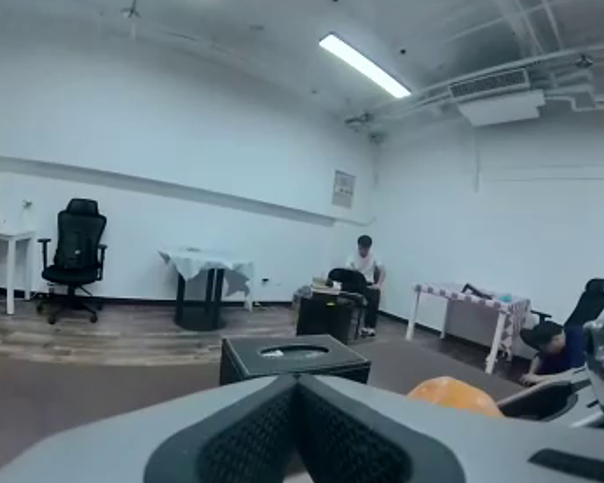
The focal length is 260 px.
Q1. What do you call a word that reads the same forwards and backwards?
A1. A palindrome

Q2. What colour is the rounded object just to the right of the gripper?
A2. Orange

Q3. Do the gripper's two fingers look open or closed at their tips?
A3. Closed

Q4. If you measured from the camera, would the spot seen at (453,394) or the surface at (124,140) be closer?
A4. Looks like the spot seen at (453,394).

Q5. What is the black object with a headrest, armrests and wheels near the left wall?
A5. It is an office chair.

